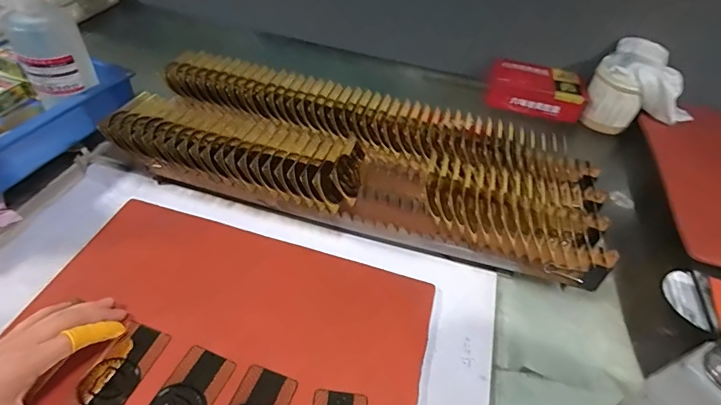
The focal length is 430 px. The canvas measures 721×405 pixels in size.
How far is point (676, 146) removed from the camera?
0.722m

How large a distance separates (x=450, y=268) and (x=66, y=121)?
21.50 inches

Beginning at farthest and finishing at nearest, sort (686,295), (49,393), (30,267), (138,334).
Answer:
1. (686,295)
2. (30,267)
3. (138,334)
4. (49,393)

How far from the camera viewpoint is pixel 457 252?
0.515 meters

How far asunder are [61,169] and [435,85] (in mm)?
708

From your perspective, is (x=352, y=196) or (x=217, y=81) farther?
(x=217, y=81)

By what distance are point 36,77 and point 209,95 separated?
0.219m

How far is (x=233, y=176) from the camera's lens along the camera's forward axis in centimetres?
50.6

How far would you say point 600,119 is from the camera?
30.96 inches

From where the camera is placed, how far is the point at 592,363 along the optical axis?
0.463 meters

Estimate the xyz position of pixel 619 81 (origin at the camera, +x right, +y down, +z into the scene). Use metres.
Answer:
(0.449, -0.210, 0.736)

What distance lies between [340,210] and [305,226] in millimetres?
63

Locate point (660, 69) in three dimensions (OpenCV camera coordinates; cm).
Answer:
(50.4, -22.3, 71.3)

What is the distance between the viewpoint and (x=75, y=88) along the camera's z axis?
0.601 meters

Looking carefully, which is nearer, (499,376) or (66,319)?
(66,319)

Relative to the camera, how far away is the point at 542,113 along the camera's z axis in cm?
81.4

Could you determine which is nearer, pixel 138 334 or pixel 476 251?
pixel 138 334

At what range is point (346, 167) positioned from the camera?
1.936ft

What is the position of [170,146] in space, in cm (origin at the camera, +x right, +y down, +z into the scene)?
(-21.8, -6.4, 48.9)

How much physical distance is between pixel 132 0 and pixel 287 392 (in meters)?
1.191

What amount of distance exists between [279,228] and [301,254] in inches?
1.88

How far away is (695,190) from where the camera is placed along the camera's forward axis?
0.637 m

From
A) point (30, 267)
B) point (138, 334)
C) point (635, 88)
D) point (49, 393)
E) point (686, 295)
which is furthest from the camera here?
point (635, 88)
